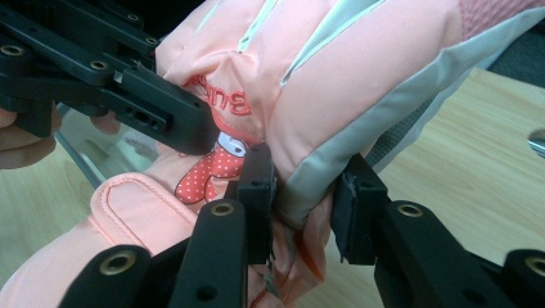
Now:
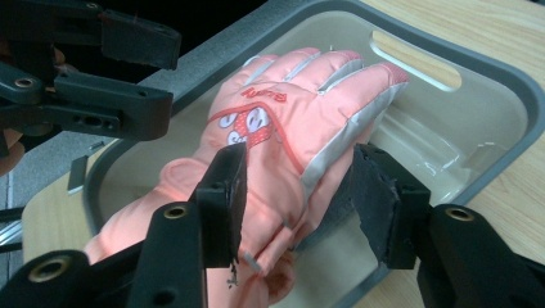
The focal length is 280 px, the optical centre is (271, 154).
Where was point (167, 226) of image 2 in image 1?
on the gripper
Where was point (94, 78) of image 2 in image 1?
moved
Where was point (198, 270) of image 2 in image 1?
on the gripper
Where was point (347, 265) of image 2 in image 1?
hidden
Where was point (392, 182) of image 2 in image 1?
on the gripper
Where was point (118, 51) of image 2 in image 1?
moved
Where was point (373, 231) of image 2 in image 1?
on the gripper
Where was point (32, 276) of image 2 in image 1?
on the gripper
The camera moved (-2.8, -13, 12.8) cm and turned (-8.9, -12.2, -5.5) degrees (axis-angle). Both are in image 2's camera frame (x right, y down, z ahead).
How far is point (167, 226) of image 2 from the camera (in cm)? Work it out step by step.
Match in image 1: it moves with the camera, so can't triangulate
Depth by eye: about 6.1 cm
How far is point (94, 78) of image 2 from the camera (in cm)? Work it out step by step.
Match in image 1: it moved, so can't triangulate
Depth by eye: about 10.4 cm
